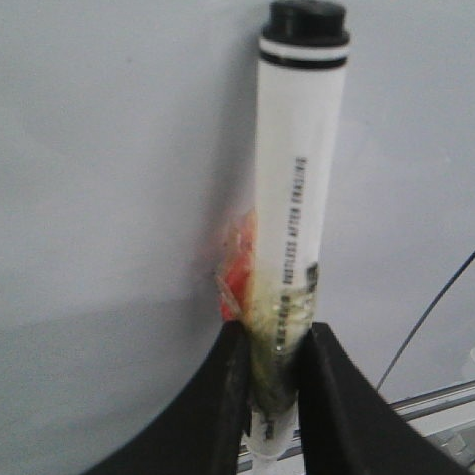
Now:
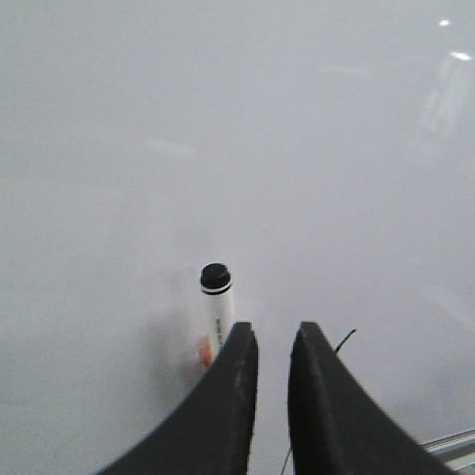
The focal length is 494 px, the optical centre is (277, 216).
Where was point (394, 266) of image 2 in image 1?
out of view
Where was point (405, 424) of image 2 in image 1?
out of view
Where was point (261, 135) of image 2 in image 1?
out of view
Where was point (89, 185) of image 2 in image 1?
out of view
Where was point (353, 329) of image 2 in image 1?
out of view
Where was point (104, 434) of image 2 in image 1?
[20, 381]
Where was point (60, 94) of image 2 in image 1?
out of view
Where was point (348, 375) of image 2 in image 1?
on the gripper
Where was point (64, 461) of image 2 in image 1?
out of view
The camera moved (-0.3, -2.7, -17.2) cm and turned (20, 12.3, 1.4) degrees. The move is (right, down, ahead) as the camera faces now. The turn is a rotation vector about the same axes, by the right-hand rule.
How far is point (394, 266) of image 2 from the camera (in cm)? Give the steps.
In image 1: out of view, so can't triangulate
Estimated depth: about 34.0 cm
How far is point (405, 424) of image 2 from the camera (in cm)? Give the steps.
In image 1: out of view, so can't triangulate
Estimated depth: about 44.8 cm
